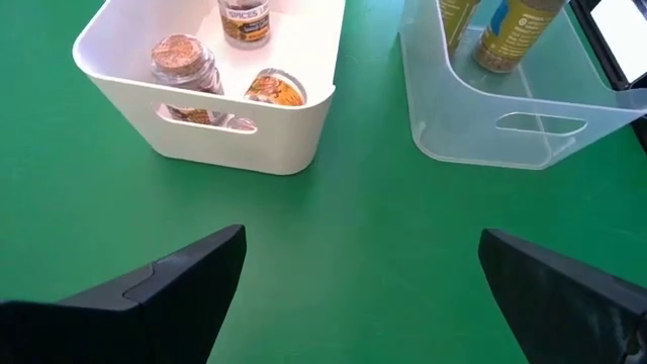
Prompt: Looking at this photo, which direction (right or left) should the gripper shift to line up with the white rectangular plastic bin at 461,96? Return JSON.
Response: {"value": "right"}

Prompt: Keeping the small spice jar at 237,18 where it is, which way must the white rectangular plastic bin at 461,96 be moved to reach it, right or left? Return JSON.
Response: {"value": "left"}

Prompt: To drag the small spice jar across to the white rectangular plastic bin at 461,96, does it go up or down in the image? Return JSON.
Response: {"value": "down"}

Prompt: Is it true that advancing the gripper 5 centimetres would make its fingertips undershoot the white rectangular plastic bin at 461,96? Return JSON.
Response: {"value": true}

